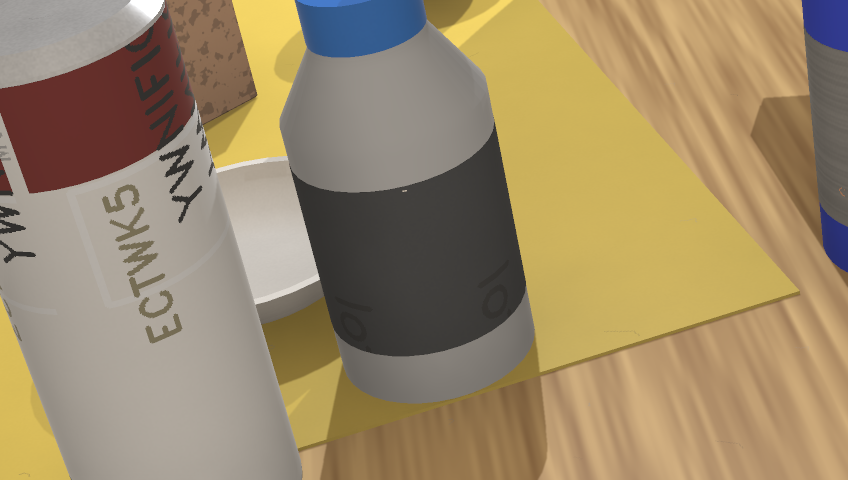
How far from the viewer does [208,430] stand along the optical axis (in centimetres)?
37.8

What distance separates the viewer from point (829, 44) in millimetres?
417

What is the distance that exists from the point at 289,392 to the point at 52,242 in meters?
0.12

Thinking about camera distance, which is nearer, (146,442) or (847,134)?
(146,442)

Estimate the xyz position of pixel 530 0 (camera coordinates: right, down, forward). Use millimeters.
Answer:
(40, -90, 643)

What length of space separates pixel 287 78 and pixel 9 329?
0.16 meters

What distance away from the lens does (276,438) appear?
1.300ft

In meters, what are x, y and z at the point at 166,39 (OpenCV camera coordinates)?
(-0.053, -0.041, 0.349)

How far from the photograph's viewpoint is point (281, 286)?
1.613 ft

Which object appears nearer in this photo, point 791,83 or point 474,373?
point 474,373

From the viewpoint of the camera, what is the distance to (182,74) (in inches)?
14.04

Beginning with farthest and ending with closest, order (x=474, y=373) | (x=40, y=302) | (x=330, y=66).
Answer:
(x=474, y=373)
(x=330, y=66)
(x=40, y=302)

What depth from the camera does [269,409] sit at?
393mm

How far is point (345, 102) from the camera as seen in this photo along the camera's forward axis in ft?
1.31

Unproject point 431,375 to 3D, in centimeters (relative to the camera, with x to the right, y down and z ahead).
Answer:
(0.2, 3.4, 43.1)

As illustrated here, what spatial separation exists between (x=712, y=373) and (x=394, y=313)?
0.08 m

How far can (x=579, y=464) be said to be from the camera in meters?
0.41

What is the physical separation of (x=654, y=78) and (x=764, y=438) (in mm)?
197

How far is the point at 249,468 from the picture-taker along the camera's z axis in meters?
0.39

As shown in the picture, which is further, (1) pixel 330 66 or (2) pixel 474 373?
(2) pixel 474 373

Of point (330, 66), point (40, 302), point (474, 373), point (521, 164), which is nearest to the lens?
point (40, 302)

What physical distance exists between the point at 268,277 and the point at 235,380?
0.392 feet

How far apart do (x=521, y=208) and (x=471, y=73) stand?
10.3 cm
